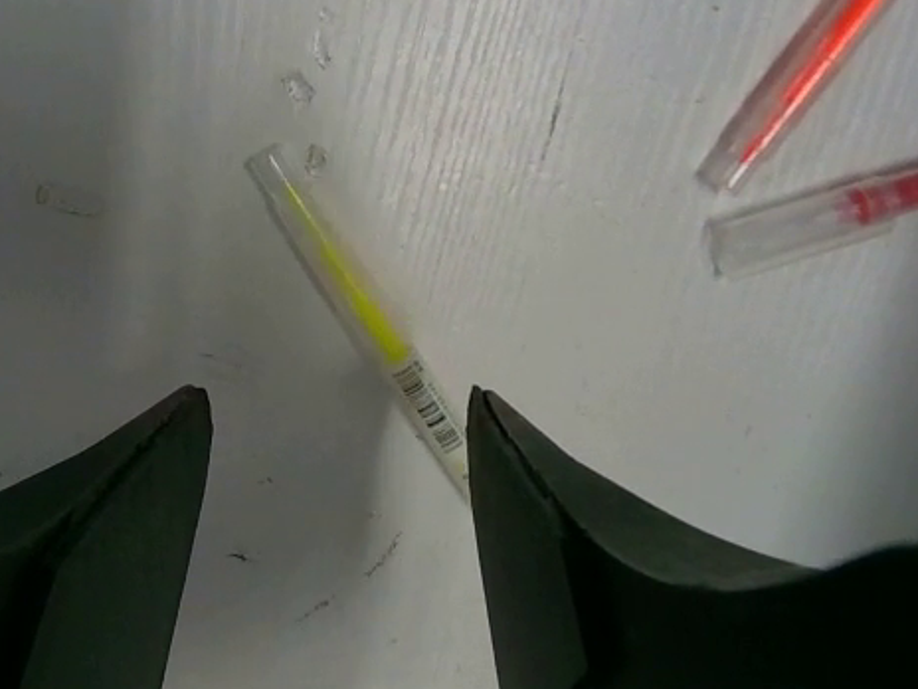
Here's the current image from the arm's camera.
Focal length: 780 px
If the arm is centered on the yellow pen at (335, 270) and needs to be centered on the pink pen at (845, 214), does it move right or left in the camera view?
right
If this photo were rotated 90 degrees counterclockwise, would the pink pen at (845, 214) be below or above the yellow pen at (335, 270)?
above
